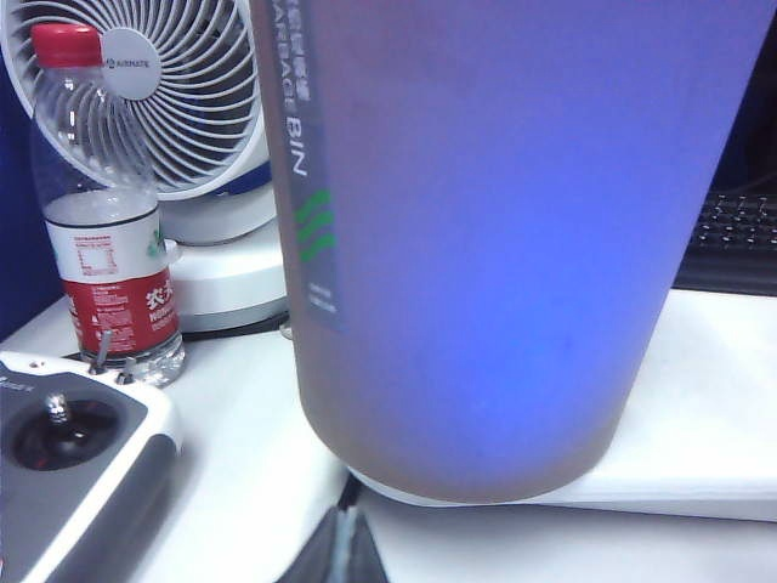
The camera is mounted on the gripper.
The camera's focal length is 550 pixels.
What lateral correction lines the TCP up with the purplish-pink plastic trash can at pixel (486,230)?

right 3.5 cm

How far forward of the tool tip is the purplish-pink plastic trash can at pixel (486,230), along the tool axis?

9.1 cm

wrist cam: the purplish-pink plastic trash can at pixel (486,230) above or below the jaws' center line, how far

up 1.5 cm

